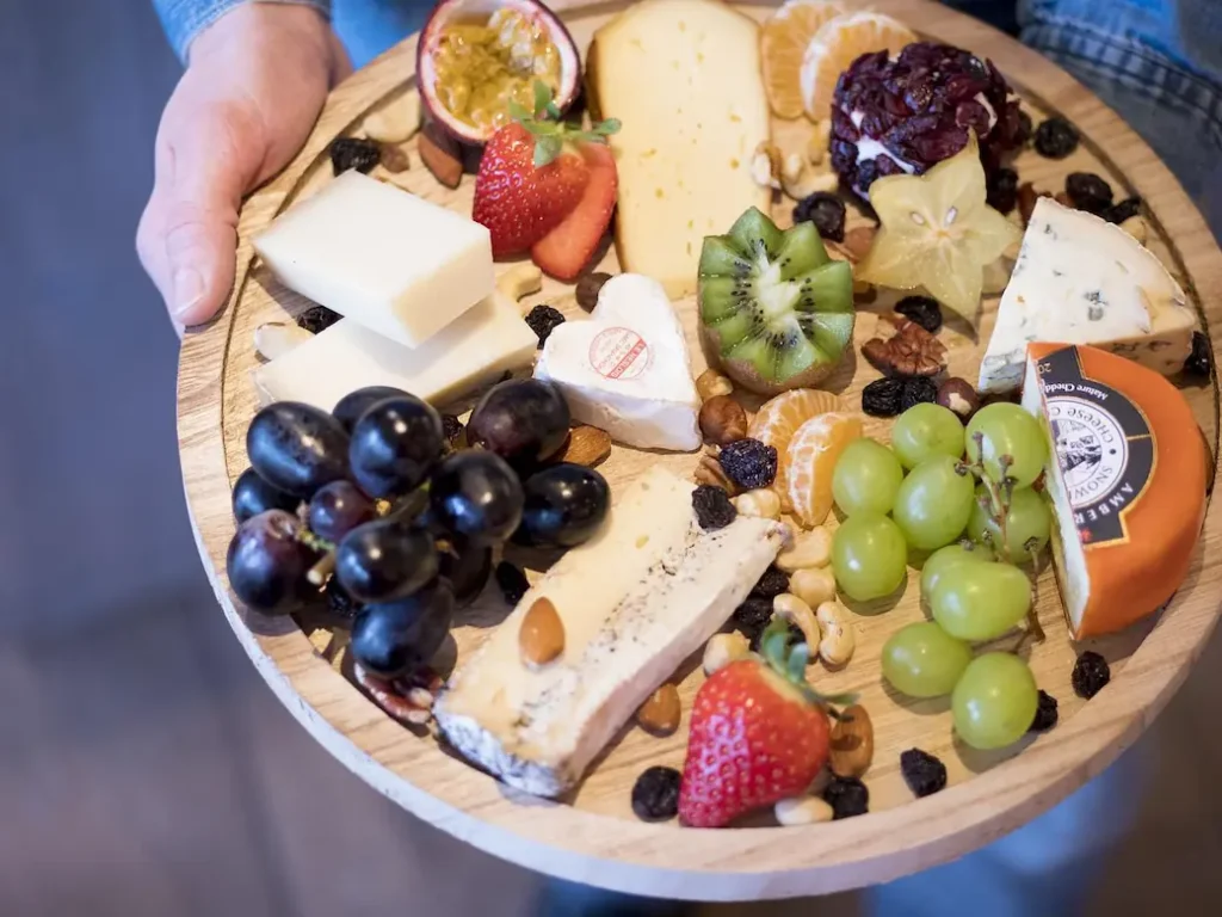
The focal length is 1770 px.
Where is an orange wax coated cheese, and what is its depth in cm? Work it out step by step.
Position in the image: (1116, 482)
Endpoints: (1097, 349), (1135, 620)
Apparent span = sqrt((1135 - 1097)**2 + (620 - 349)**2) = 274 px
Physical span ~ 7.6 cm
Depth = focal length * physical span / apparent span = 1770 * 7.6 / 274 = 49.1 cm
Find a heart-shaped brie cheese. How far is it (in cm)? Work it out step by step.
Position in the image: (627, 367)
Endpoints: (599, 291), (676, 450)
Apparent span = sqrt((676 - 599)**2 + (450 - 291)**2) = 177 px
Physical span ~ 5.2 cm
Depth = focal length * physical span / apparent span = 1770 * 5.2 / 177 = 52.0 cm
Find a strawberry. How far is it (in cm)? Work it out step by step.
Position in the image: (753, 734)
Endpoints: (704, 825), (802, 645)
Apparent span = sqrt((802 - 704)**2 + (825 - 645)**2) = 205 px
Physical span ~ 5.3 cm
Depth = focal length * physical span / apparent span = 1770 * 5.3 / 205 = 45.8 cm
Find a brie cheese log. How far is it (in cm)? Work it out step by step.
Position in the image: (604, 635)
Endpoints: (476, 763), (746, 516)
Apparent span = sqrt((746 - 476)**2 + (763 - 516)**2) = 366 px
Physical span ~ 9.9 cm
Depth = focal length * physical span / apparent span = 1770 * 9.9 / 366 = 47.9 cm
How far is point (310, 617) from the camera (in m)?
0.496
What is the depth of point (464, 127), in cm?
57.6
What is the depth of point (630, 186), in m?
0.574
